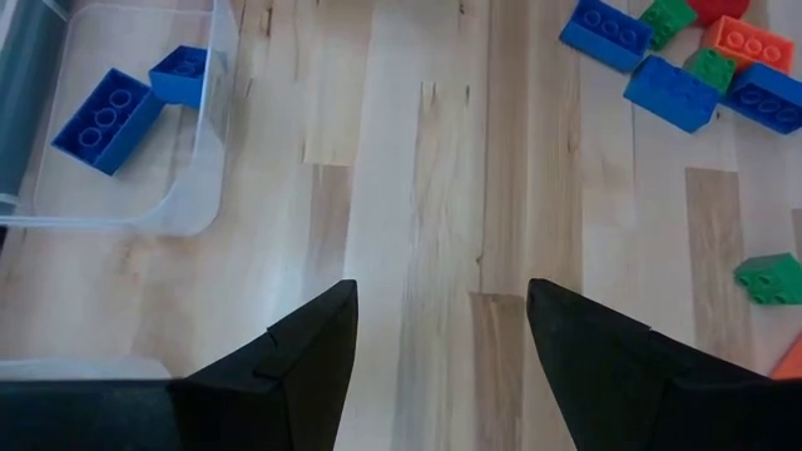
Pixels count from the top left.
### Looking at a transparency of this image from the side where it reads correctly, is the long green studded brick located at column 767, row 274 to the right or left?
right

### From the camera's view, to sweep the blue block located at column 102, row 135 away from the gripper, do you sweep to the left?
yes

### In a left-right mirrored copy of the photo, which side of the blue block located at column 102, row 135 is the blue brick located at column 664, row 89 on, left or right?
left

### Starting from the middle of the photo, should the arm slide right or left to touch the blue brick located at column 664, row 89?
right

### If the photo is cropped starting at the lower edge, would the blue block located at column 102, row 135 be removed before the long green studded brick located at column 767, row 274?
no

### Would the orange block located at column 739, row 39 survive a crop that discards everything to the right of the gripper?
no

